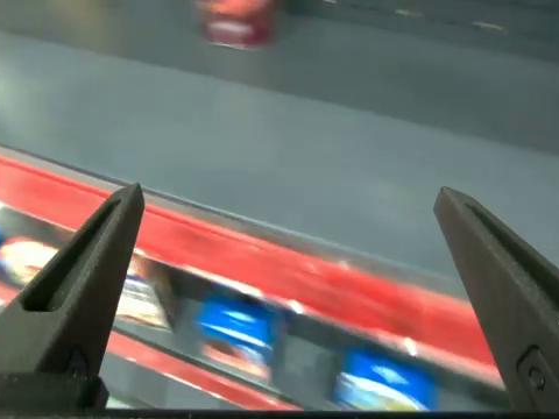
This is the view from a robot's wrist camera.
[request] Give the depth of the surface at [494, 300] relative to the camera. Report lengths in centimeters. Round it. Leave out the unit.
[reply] 10
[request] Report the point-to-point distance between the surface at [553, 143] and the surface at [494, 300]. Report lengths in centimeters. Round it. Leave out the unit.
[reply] 33
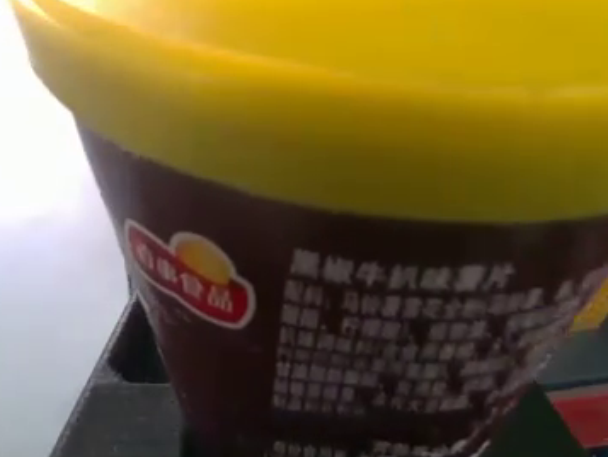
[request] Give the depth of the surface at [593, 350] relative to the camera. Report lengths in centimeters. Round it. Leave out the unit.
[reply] 43
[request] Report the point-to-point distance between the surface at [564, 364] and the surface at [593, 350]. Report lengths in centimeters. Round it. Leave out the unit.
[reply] 3
